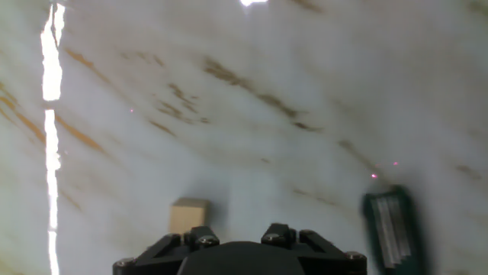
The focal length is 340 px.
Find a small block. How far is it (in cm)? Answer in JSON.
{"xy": [188, 208], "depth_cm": 30.8}
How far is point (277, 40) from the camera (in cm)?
32.0
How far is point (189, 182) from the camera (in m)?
0.336
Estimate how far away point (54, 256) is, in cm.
34.8
